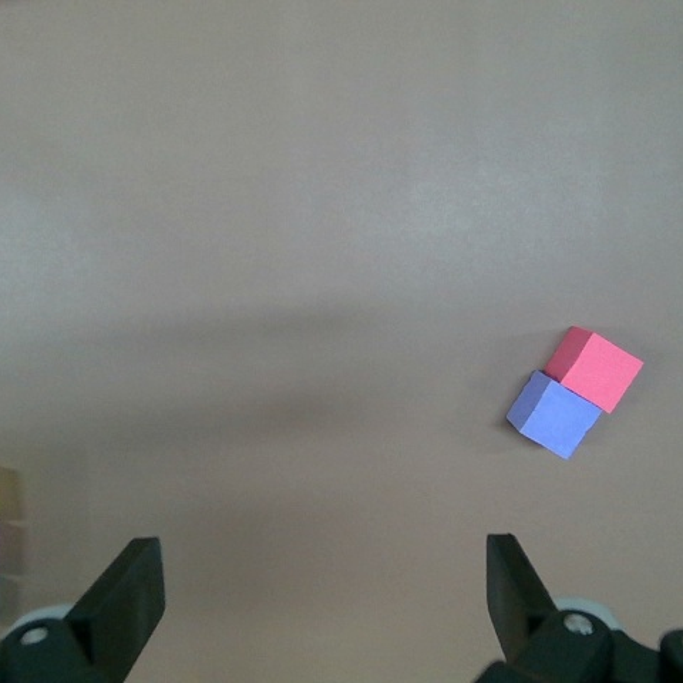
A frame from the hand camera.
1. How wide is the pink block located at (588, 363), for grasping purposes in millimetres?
75 millimetres
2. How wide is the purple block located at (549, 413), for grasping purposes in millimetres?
73 millimetres
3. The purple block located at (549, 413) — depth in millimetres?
539 millimetres
